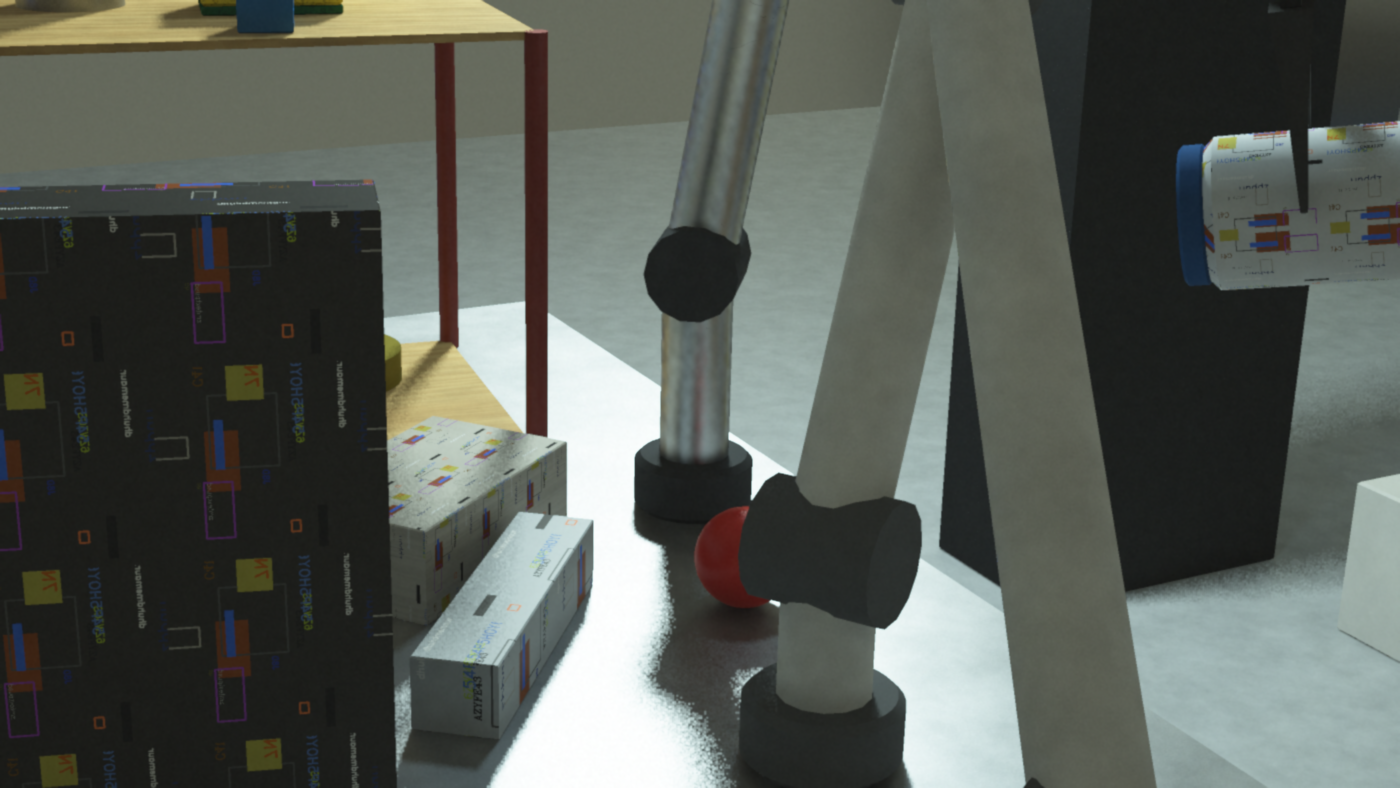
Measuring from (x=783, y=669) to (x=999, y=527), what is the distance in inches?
7.78

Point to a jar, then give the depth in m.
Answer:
(1265,219), 1.110 m

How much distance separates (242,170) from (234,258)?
5095 mm

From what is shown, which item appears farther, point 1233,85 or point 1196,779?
point 1233,85

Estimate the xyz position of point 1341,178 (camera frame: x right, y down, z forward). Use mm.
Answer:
(356, -120, 1097)

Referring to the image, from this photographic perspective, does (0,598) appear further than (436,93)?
No

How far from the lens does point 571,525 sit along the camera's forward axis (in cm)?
111.7

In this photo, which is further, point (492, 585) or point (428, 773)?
point (492, 585)

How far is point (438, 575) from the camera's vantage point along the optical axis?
3.553 feet

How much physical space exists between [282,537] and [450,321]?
737 millimetres

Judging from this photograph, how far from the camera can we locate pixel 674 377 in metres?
1.214

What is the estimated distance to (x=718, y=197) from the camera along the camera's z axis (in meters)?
1.171

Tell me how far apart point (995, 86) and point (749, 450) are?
53.3 centimetres

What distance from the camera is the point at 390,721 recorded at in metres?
0.853

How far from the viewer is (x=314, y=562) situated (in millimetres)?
823

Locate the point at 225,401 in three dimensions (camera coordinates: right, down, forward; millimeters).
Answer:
(-190, 3, 793)

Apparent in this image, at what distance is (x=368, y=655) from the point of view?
841 millimetres

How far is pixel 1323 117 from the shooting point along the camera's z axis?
2.963 meters
